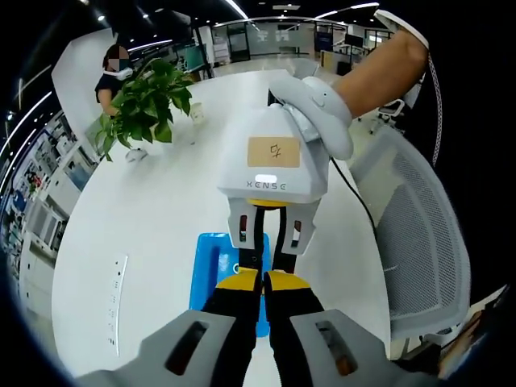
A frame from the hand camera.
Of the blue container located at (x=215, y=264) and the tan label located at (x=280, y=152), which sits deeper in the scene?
I'd go with the blue container.

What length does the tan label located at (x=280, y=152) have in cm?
around 2.6 cm

